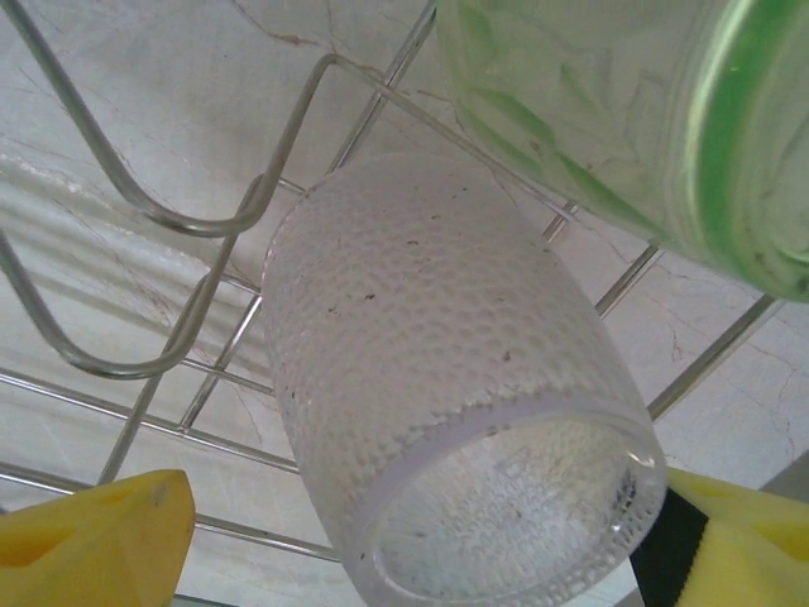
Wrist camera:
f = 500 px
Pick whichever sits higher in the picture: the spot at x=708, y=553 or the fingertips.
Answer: The fingertips
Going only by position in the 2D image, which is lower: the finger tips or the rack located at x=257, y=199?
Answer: The finger tips
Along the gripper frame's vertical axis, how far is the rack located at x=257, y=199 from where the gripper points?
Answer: 0.036 m up
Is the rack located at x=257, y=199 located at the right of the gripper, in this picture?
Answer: No
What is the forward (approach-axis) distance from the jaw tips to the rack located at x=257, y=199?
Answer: ~0.079 m
